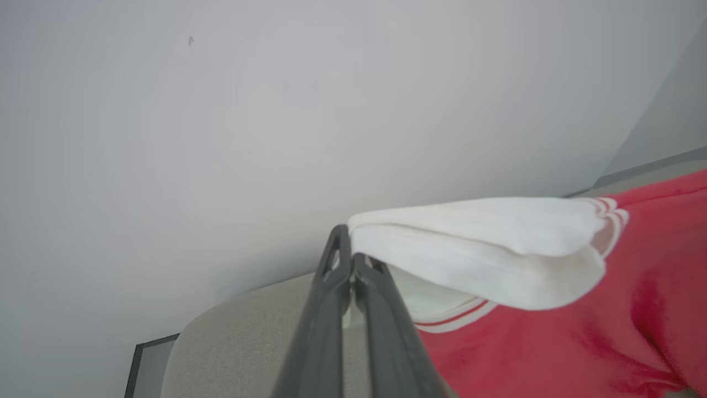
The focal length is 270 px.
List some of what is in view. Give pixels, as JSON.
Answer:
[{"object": "white sleeve", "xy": [486, 249]}]

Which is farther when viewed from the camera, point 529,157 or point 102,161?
point 529,157

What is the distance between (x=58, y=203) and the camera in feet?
1.19

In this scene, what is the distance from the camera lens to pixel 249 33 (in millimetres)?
287

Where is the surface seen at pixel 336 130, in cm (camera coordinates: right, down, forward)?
(-2.4, -8.6, 38.7)

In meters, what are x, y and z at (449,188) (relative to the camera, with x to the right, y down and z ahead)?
(0.186, -0.005, 0.523)

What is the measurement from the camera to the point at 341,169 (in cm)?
43.6

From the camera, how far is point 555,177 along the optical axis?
22.69 inches

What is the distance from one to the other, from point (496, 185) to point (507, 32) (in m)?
0.30

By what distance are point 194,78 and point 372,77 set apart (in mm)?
211

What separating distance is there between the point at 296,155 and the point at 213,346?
0.30 m

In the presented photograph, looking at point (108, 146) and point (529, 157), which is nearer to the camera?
point (108, 146)

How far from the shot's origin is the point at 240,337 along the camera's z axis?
38.7 cm

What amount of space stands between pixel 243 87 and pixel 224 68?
0.092ft

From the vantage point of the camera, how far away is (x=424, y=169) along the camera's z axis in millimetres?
476

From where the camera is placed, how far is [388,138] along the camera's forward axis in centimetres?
41.6

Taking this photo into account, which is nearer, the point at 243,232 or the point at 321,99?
the point at 321,99

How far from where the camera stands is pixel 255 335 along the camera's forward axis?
1.266 feet
